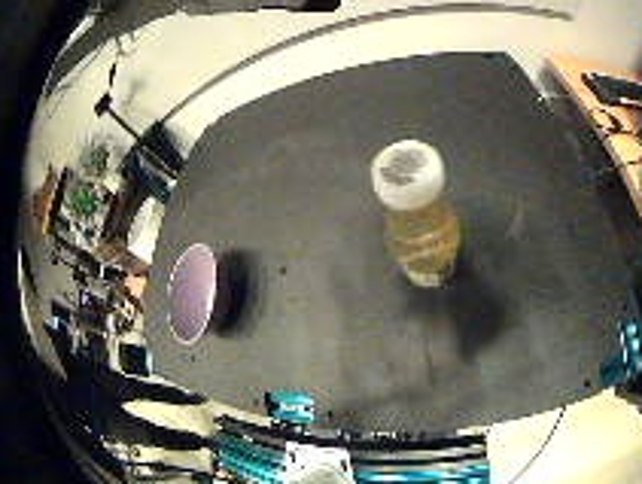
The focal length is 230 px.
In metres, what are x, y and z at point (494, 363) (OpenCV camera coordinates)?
(0.195, 0.160, 0.213)

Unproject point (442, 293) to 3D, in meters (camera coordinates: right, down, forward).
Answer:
(0.157, 0.073, 0.279)

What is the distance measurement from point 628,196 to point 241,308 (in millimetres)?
1051

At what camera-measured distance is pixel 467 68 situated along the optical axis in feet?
1.41

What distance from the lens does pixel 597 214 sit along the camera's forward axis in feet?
0.59

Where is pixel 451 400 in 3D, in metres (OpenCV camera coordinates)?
(0.140, 0.204, 0.226)

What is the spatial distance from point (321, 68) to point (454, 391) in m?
0.91

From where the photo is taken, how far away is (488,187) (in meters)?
0.29

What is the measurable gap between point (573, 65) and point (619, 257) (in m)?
0.65

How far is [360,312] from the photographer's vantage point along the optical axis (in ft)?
1.09

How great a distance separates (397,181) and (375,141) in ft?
1.20

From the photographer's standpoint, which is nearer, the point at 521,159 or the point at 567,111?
the point at 521,159

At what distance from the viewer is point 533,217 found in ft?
0.79

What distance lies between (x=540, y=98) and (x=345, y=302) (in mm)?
589

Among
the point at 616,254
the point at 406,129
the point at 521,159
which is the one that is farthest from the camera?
the point at 406,129

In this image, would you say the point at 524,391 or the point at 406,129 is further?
the point at 406,129

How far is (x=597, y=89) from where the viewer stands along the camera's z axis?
20.6cm

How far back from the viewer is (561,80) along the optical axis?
11.97 inches

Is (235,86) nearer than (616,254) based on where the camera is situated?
No

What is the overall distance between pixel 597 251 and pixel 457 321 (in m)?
0.24

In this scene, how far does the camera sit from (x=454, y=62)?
46.0 cm

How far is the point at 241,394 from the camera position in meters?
0.39

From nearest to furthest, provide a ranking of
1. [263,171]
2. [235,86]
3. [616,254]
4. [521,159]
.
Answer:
[616,254], [521,159], [263,171], [235,86]
